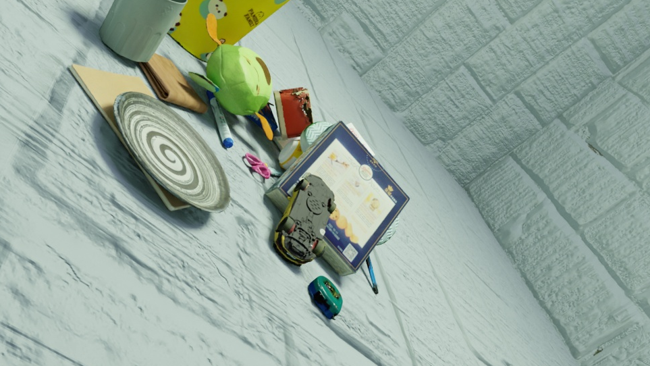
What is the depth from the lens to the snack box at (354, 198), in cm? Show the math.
Opposite edges: (295, 160), (375, 246)
Real span parallel to the image plane ≈ 18.8 cm
Span in pixels = √((375 − 295)² + (246 − 160)²) = 117 px
Focal length ≈ 620 px
Depth = focal length × real span ÷ span in pixels = 620 × 18.8 ÷ 117 = 99.6 cm
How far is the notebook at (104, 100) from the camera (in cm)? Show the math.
Opposite edges: (83, 66), (185, 208)
Real span parallel to the image plane ≈ 21.5 cm
Span in pixels = √((185 − 83)² + (208 − 66)²) = 175 px
Depth = focal length × real span ÷ span in pixels = 620 × 21.5 ÷ 175 = 76.2 cm
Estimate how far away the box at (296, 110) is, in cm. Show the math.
Opposite edges: (290, 88), (298, 137)
Real span parallel to the image plane ≈ 9.1 cm
Span in pixels = √((298 − 290)² + (137 − 88)²) = 50 px
Depth = focal length × real span ÷ span in pixels = 620 × 9.1 ÷ 50 = 112.8 cm
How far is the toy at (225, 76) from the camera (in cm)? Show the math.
Opposite edges: (209, 13), (271, 140)
Real span parallel to the image plane ≈ 23.2 cm
Span in pixels = √((271 − 209)² + (140 − 13)²) = 141 px
Depth = focal length × real span ÷ span in pixels = 620 × 23.2 ÷ 141 = 102.0 cm
